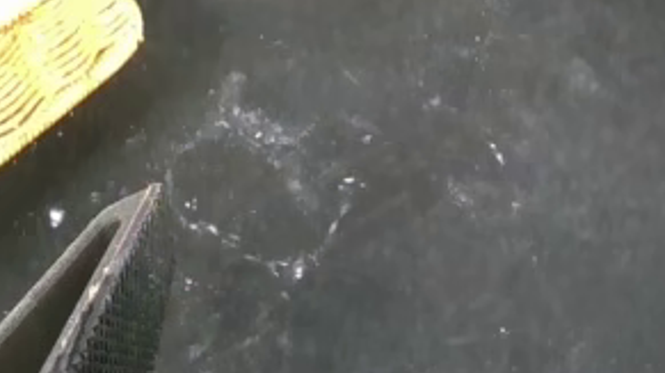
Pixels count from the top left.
the surface at [490, 310] observed depth:
0.284 m.
estimated depth of the surface at [209, 90]:
0.316 m.
closest to lens, the surface at [213, 159] or the surface at [604, 51]:
The surface at [213, 159].
the surface at [85, 282] depth from viewpoint:
0.091 m.
